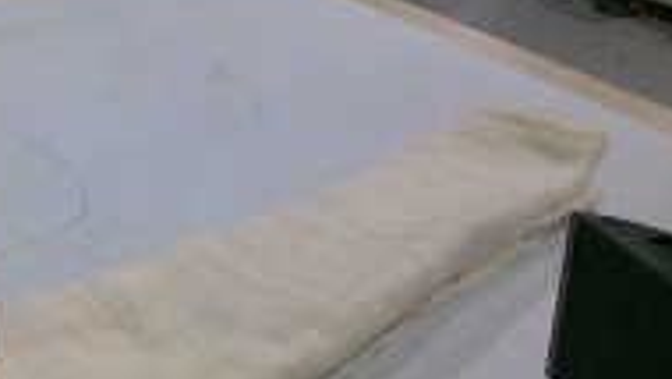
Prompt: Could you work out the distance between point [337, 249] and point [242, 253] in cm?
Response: roughly 3.4 centimeters

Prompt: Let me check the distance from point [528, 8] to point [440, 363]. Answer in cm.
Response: roughly 312.9 centimeters

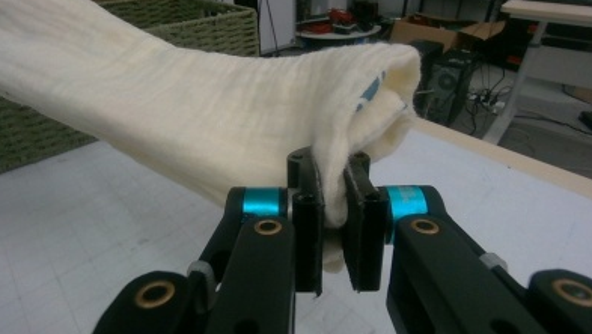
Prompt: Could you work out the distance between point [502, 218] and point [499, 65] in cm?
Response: roughly 266.0 centimeters

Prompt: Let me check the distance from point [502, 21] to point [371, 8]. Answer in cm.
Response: roughly 119.3 centimeters

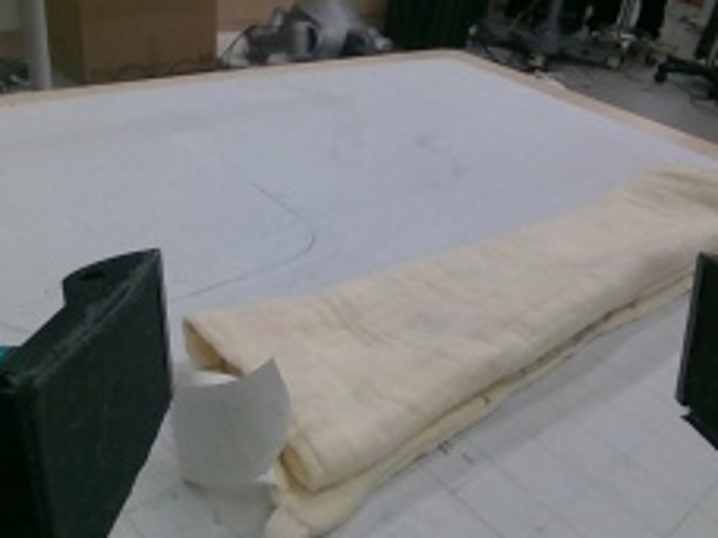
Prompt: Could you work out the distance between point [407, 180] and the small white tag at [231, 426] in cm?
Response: roughly 24.4 centimeters

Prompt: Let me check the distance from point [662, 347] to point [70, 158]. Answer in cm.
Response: roughly 30.1 centimeters

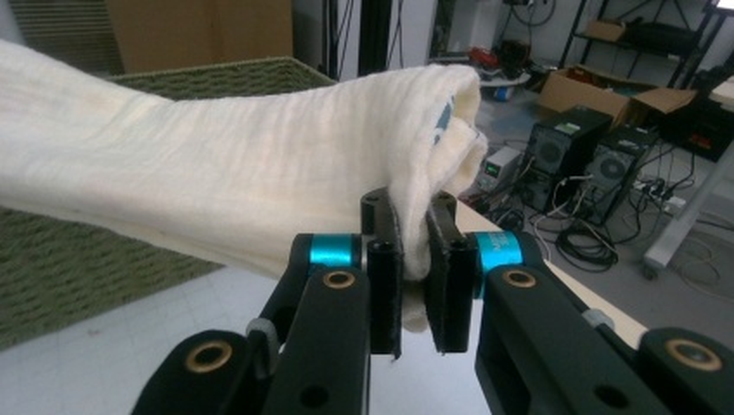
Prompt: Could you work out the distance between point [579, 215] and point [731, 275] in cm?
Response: roughly 53.4 centimeters

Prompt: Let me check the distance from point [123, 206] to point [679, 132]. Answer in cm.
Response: roughly 281.6 centimeters

